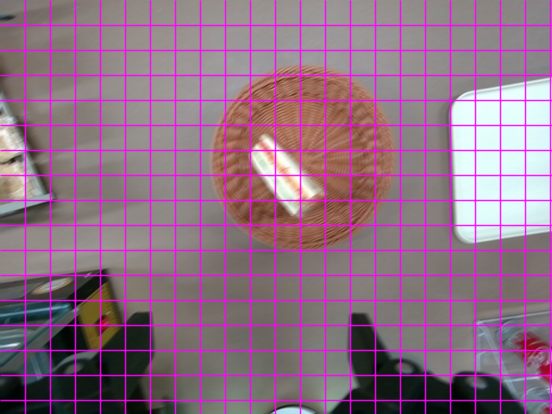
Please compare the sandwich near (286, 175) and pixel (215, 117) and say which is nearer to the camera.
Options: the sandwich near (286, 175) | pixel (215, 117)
the sandwich near (286, 175)

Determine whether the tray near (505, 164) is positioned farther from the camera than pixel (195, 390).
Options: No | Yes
No

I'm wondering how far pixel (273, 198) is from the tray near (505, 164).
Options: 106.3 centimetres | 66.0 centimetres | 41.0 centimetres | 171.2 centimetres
41.0 centimetres

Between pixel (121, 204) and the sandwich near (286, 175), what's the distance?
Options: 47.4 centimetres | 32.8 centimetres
32.8 centimetres

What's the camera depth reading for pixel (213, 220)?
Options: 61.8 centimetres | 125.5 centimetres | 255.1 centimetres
61.8 centimetres

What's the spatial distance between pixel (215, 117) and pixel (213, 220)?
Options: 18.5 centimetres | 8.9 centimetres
18.5 centimetres

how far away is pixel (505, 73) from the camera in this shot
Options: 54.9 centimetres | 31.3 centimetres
54.9 centimetres

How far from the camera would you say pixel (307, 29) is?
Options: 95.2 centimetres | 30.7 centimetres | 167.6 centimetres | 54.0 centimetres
54.0 centimetres

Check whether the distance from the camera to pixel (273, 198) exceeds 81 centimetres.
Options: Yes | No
No

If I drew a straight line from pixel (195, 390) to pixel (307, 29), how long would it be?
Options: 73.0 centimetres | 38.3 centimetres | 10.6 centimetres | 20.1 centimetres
73.0 centimetres

